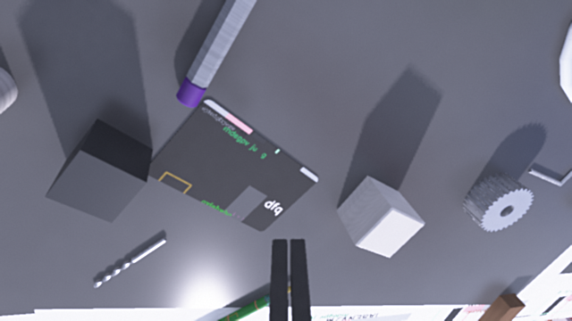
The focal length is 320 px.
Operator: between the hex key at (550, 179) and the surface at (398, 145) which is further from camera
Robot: the hex key at (550, 179)
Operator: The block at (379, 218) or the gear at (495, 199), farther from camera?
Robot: the gear
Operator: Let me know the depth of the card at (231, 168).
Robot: 17.8 cm
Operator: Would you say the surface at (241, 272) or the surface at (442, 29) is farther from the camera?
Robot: the surface at (241, 272)
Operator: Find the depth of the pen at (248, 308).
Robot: 24.9 cm
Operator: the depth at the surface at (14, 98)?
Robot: 13.1 cm
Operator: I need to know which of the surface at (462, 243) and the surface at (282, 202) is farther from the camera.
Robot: the surface at (462, 243)
